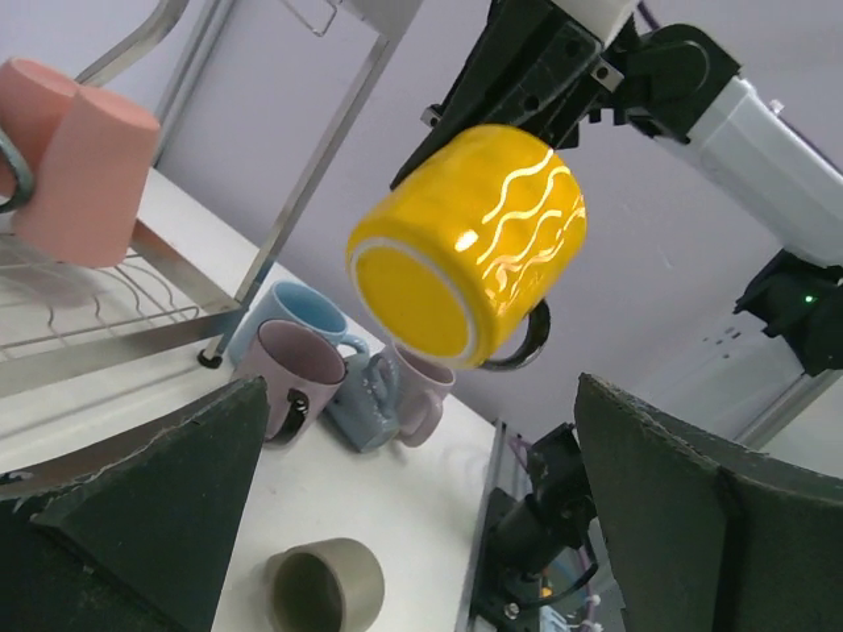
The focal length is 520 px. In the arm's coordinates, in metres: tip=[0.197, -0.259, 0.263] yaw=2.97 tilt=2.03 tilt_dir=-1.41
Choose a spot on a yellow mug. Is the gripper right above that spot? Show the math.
Yellow mug: at (457, 257)
Going straight down, the gripper lands: below the image
Error right in the image ≈ -0.003 m
Error up in the image ≈ 0.059 m
Image right, in the arm's axes = (cos(yaw), sin(yaw)) = (cos(2.97), sin(2.97)) = (-0.985, 0.171)
Image up, in the arm's axes = (-sin(yaw), cos(yaw)) = (-0.171, -0.985)
Move = error right × image right + error up × image up = -0.003 × (-0.985, 0.171) + 0.059 × (-0.171, -0.985) = (-0.007, -0.059) m
Target = tip + move = (0.197, -0.259) + (-0.007, -0.059) = (0.190, -0.318) m
Length of the move = √((-0.007)² + (-0.059)²) = 0.059 m
Lined up (within 0.02 m)? 0.059 ≥ 0.02, so no
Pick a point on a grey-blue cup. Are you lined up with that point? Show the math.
Grey-blue cup: at (291, 302)
Going straight down, the gripper lands: below the image
Error right in the image ≈ -0.075 m
Error up in the image ≈ 0.397 m
Image right, in the arm's axes = (cos(yaw), sin(yaw)) = (cos(2.97), sin(2.97)) = (-0.985, 0.171)
Image up, in the arm's axes = (-sin(yaw), cos(yaw)) = (-0.171, -0.985)
Move = error right × image right + error up × image up = -0.075 × (-0.985, 0.171) + 0.397 × (-0.171, -0.985) = (0.006, -0.404) m
Target = tip + move = (0.197, -0.259) + (0.006, -0.404) = (0.203, -0.663) m
Length of the move = √(0.006² + (-0.404)²) = 0.404 m
Lined up (within 0.02 m)? 0.404 ≥ 0.02, so no
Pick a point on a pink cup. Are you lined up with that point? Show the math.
Pink cup: at (81, 216)
Going straight down, the gripper lands: below the image
Error right in the image ≈ -0.242 m
Error up in the image ≈ 0.273 m
Image right, in the arm's axes = (cos(yaw), sin(yaw)) = (cos(2.97), sin(2.97)) = (-0.985, 0.171)
Image up, in the arm's axes = (-sin(yaw), cos(yaw)) = (-0.171, -0.985)
Move = error right × image right + error up × image up = -0.242 × (-0.985, 0.171) + 0.273 × (-0.171, -0.985) = (0.192, -0.310) m
Target = tip + move = (0.197, -0.259) + (0.192, -0.310) = (0.389, -0.569) m
Length of the move = √(0.192² + (-0.310)²) = 0.365 m
Lined up (within 0.02 m)? 0.365 ≥ 0.02, so no
